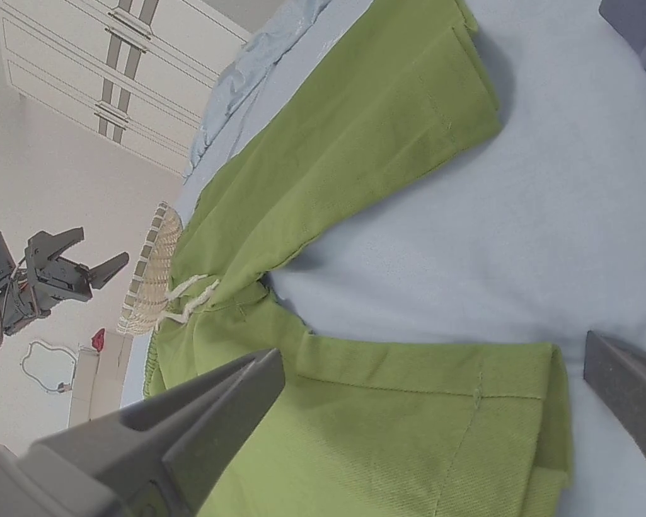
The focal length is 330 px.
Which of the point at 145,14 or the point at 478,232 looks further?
the point at 145,14

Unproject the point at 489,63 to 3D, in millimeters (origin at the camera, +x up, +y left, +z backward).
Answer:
(93, -76, -124)

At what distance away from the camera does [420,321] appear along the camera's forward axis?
0.120 meters

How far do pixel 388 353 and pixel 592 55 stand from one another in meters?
0.141

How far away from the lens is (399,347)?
0.122 meters

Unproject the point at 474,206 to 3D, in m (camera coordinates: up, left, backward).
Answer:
(0.018, -0.056, -0.112)

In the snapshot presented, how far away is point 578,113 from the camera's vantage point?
0.263ft

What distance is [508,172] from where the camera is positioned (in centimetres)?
10.2

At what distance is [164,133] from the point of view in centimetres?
198.4

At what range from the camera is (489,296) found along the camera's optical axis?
0.098 m

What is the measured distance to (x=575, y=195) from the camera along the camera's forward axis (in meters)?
0.078

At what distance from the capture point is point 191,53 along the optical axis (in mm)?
1347

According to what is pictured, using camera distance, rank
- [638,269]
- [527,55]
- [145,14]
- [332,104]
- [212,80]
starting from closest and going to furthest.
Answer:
1. [638,269]
2. [527,55]
3. [332,104]
4. [145,14]
5. [212,80]

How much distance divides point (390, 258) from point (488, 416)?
80mm

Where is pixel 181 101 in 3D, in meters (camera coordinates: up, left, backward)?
(0.803, 0.818, -1.666)

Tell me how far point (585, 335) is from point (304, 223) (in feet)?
0.424

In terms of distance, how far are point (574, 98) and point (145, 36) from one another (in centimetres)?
178.2

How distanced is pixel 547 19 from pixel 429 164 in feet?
0.305

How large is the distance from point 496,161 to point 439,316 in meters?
0.063

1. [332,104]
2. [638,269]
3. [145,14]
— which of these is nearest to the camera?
[638,269]

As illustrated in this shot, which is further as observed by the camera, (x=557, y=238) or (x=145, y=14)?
(x=145, y=14)

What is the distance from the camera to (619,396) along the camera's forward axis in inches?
2.14

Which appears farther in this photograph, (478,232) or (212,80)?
(212,80)
